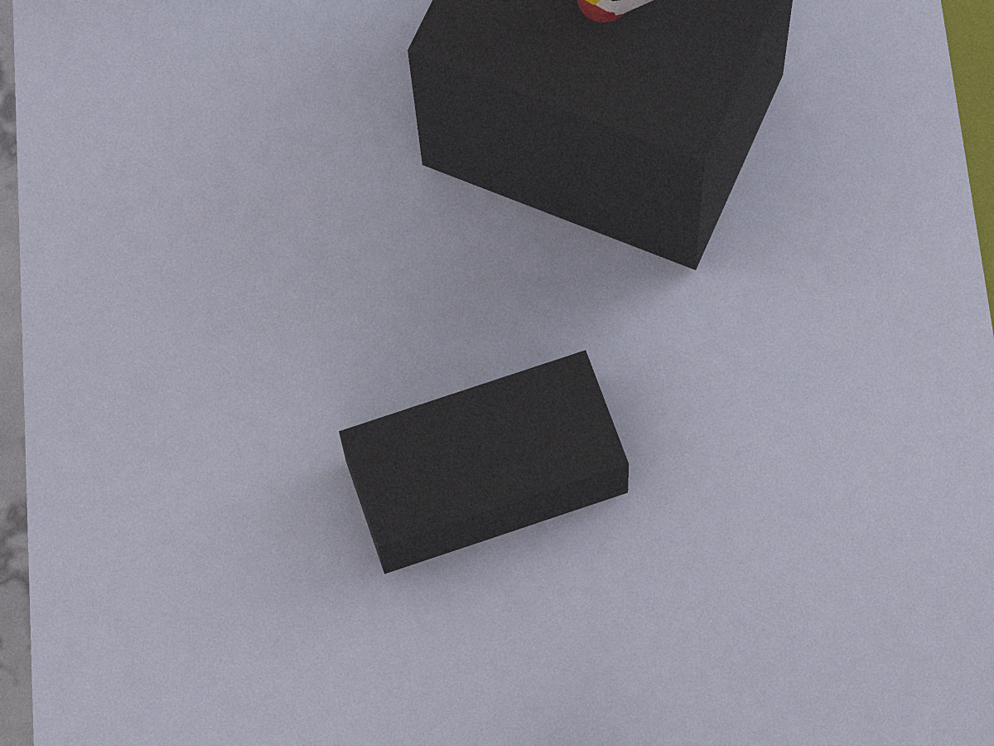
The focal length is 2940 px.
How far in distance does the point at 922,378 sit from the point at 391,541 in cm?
17.3

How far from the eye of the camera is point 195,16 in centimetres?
95.3

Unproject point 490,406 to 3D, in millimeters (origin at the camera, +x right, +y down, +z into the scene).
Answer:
(-2, 10, 873)

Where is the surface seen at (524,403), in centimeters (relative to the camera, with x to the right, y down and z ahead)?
(0.8, 0.9, 87.3)

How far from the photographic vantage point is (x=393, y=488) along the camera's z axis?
0.865 meters

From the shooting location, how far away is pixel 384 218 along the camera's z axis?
0.925 meters

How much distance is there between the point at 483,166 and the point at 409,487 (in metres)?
0.110

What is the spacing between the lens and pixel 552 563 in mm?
882

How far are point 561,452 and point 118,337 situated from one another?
0.487 ft

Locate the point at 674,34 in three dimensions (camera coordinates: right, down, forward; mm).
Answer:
(52, -98, 853)

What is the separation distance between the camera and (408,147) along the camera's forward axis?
3.063 feet

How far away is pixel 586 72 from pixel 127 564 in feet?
0.665

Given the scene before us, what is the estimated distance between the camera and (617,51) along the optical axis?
2.794 ft

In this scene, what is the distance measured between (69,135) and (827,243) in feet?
0.797

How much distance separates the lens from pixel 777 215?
921 mm

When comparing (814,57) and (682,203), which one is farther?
(814,57)

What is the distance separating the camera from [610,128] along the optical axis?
846mm

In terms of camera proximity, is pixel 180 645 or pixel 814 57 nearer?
pixel 180 645

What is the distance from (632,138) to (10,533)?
0.871 metres

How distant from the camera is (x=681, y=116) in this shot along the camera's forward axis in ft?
2.767
